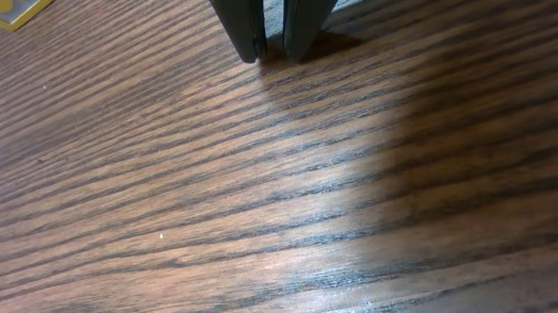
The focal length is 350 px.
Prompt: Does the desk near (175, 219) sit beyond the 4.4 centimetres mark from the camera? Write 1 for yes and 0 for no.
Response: 1

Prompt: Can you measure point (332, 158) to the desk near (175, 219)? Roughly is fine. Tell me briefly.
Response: Roughly 5 centimetres in a straight line.

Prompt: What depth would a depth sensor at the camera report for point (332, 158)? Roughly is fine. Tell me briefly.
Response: Somewhere near 9 centimetres.

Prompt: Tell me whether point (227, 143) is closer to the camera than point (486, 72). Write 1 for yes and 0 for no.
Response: 0

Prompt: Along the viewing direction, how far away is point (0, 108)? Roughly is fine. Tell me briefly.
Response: Somewhere near 15 centimetres.

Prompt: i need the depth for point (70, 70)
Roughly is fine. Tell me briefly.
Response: Its depth is about 13 centimetres.

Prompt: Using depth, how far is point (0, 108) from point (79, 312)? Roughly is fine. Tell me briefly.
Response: ~10 centimetres

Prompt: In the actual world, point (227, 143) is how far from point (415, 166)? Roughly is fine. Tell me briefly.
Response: My estimate is 5 centimetres.

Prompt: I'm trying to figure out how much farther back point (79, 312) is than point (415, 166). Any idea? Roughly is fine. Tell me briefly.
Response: Approximately 3 centimetres.

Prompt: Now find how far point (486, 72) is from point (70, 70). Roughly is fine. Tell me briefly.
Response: Roughly 14 centimetres in a straight line.

